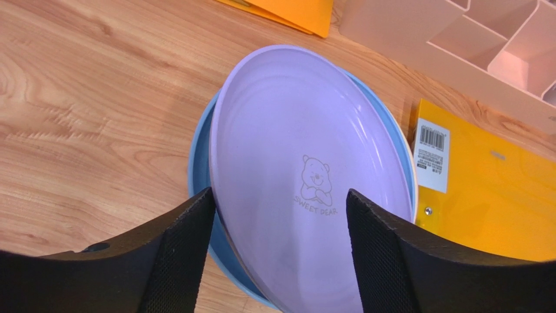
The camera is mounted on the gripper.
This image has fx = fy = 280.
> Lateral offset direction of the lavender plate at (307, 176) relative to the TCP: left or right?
Right, that's it.
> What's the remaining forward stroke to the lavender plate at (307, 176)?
The lavender plate at (307, 176): 3.0 centimeters.
